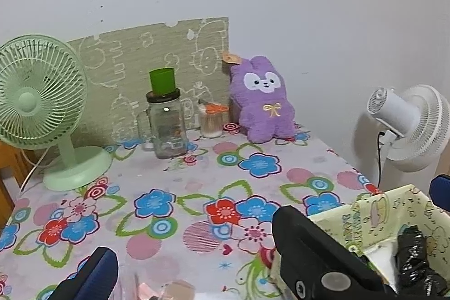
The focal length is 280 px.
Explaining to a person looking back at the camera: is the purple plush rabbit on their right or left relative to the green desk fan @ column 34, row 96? left
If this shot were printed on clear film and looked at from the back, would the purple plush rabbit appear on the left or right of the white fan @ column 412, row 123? right
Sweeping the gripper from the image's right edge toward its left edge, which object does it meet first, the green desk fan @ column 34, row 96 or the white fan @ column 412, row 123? the white fan
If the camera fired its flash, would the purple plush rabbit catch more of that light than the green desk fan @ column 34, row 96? no
